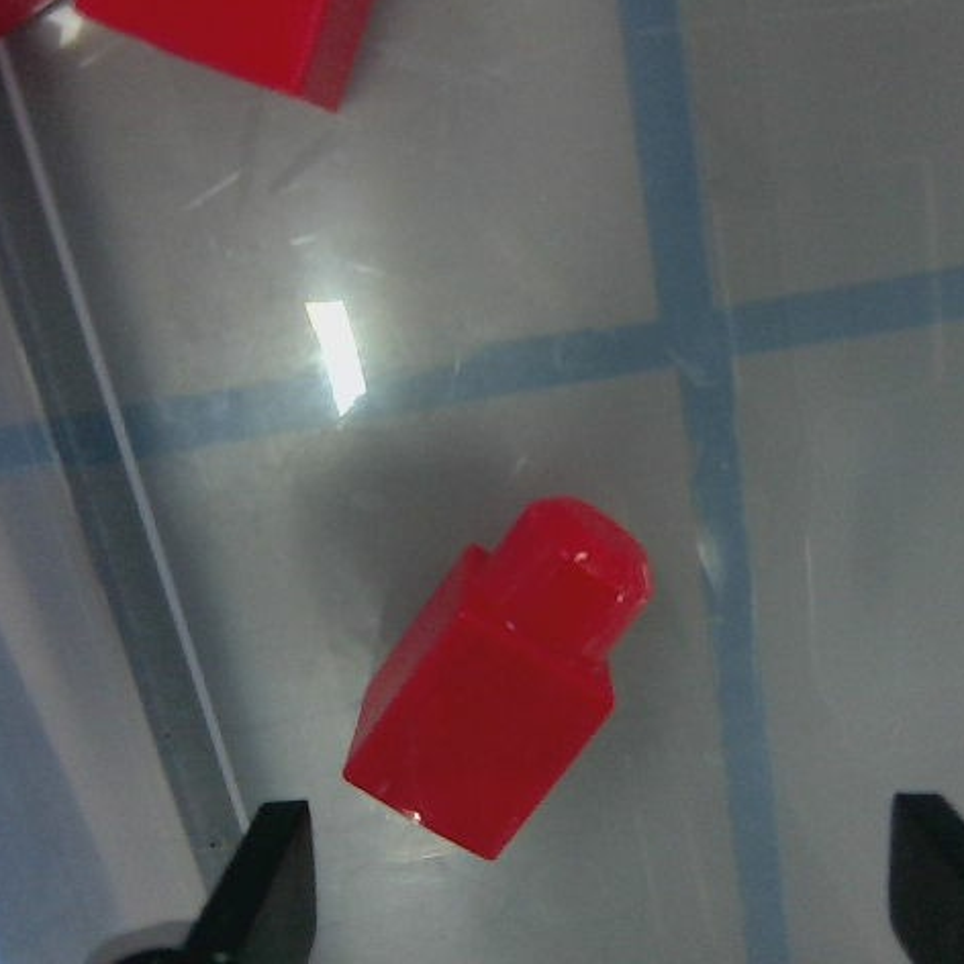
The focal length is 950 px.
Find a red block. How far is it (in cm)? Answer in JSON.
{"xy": [491, 693], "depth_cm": 15.6}
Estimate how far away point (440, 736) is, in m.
0.16
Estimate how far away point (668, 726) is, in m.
0.20
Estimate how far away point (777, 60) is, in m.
0.16
